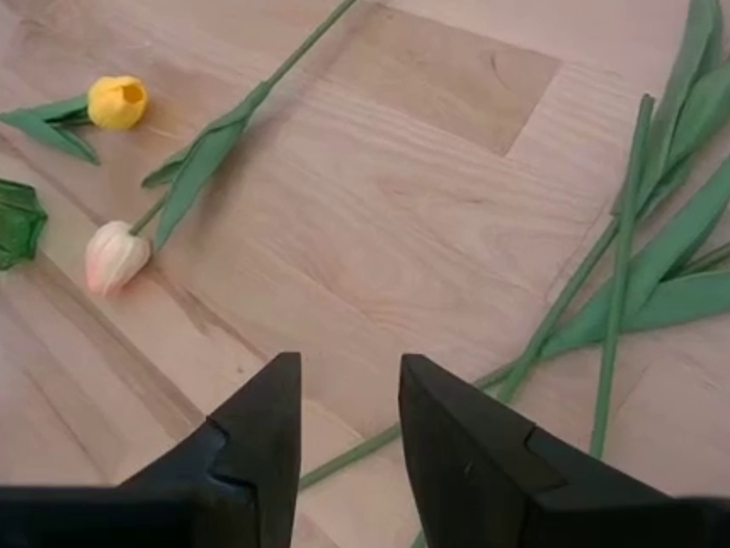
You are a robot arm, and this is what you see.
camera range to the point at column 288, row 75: 311 mm
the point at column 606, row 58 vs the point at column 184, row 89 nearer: the point at column 606, row 58
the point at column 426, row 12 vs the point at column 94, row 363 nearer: the point at column 426, row 12
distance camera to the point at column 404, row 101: 278 mm
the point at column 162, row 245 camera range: 301 mm
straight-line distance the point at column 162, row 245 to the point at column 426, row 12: 187 mm
